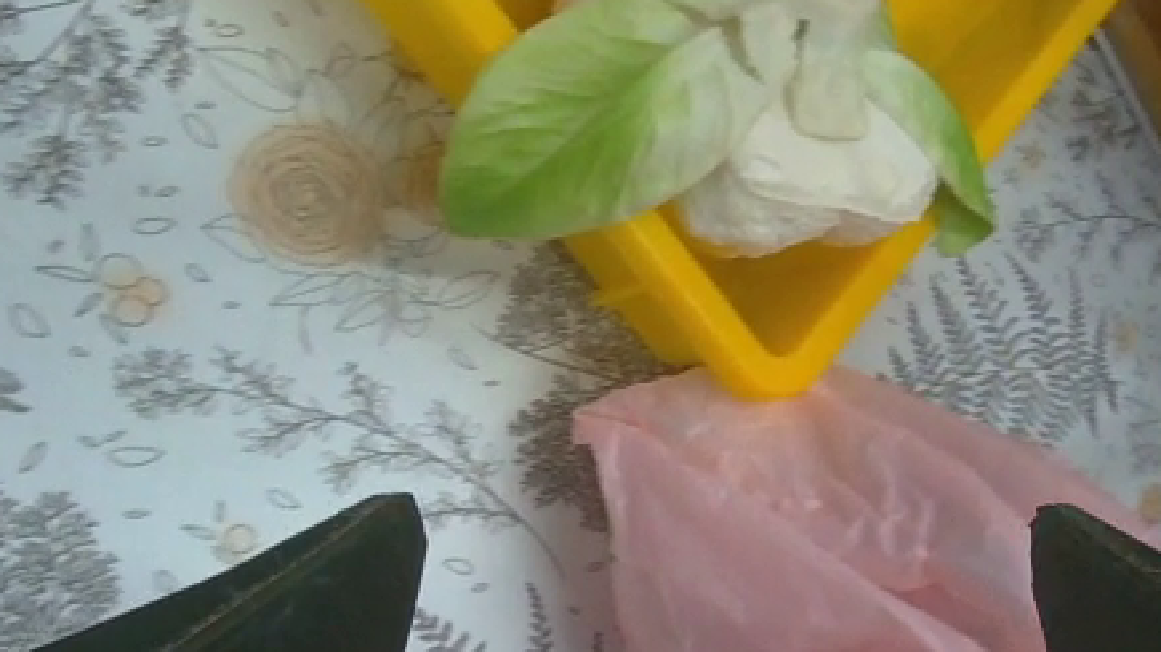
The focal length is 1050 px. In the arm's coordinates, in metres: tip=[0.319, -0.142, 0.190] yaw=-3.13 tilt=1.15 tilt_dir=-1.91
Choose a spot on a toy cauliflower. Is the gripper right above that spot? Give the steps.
Toy cauliflower: pixel (714, 70)
Going straight down, the gripper lands at: (355, 539)
Gap right in the image ≈ 0.051 m
Gap up in the image ≈ 0.113 m
Image right, in the arm's axes = (cos(yaw), sin(yaw)) = (cos(-3.13), sin(-3.13)) = (-1.000, -0.012)
Image up, in the arm's axes = (-sin(yaw), cos(yaw)) = (0.012, -1.000)
Move = gap right * image right + gap up * image up = 0.051 * (-1.000, -0.012) + 0.113 * (0.012, -1.000) = (-0.050, -0.114) m
Goal = tip + move = (0.319, -0.142) + (-0.050, -0.114) = (0.269, -0.256) m
Distance to move = sqrt((-0.050)^2 + (-0.114)^2) = 0.124 m
Lined up (within 0.02 m)? 0.124 >= 0.02, so no
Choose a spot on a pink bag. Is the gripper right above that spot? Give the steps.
Pink bag: pixel (826, 616)
Going straight down, the gripper lands at: (355, 539)
Gap right in the image ≈ 0.084 m
Gap up in the image ≈ -0.018 m
Image right, in the arm's axes = (cos(yaw), sin(yaw)) = (cos(-3.13), sin(-3.13)) = (-1.000, -0.012)
Image up, in the arm's axes = (-sin(yaw), cos(yaw)) = (0.012, -1.000)
Move = gap right * image right + gap up * image up = 0.084 * (-1.000, -0.012) + (-0.018) * (0.012, -1.000) = (-0.084, 0.017) m
Goal = tip + move = (0.319, -0.142) + (-0.084, 0.017) = (0.235, -0.125) m
Distance to move = sqrt((-0.084)^2 + 0.017^2) = 0.086 m
Lined up (within 0.02 m)? 0.086 >= 0.02, so no
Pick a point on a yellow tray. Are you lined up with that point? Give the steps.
Yellow tray: pixel (994, 25)
Going straight down, the gripper lands at: (355, 539)
Gap right in the image ≈ 0.229 m
Gap up in the image ≈ 0.209 m
Image right, in the arm's axes = (cos(yaw), sin(yaw)) = (cos(-3.13), sin(-3.13)) = (-1.000, -0.012)
Image up, in the arm's axes = (-sin(yaw), cos(yaw)) = (0.012, -1.000)
Move = gap right * image right + gap up * image up = 0.229 * (-1.000, -0.012) + 0.209 * (0.012, -1.000) = (-0.226, -0.212) m
Goal = tip + move = (0.319, -0.142) + (-0.226, -0.212) = (0.093, -0.354) m
Distance to move = sqrt((-0.226)^2 + (-0.212)^2) = 0.310 m
Lined up (within 0.02 m)? 0.310 >= 0.02, so no
